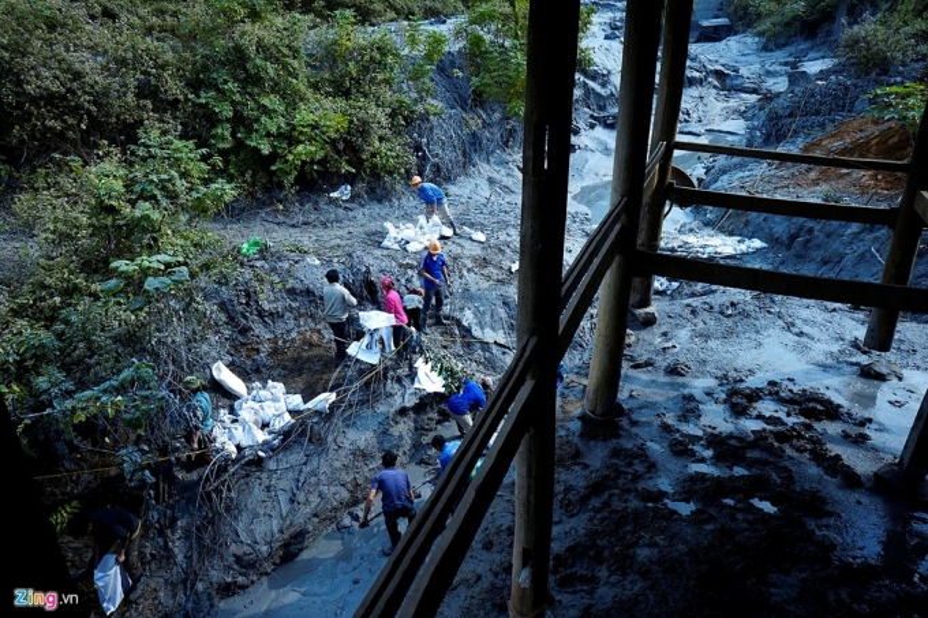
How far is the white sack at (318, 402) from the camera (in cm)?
615.6
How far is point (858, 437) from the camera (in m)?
4.805
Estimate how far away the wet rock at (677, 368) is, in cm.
601.2
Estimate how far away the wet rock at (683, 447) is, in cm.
482.8
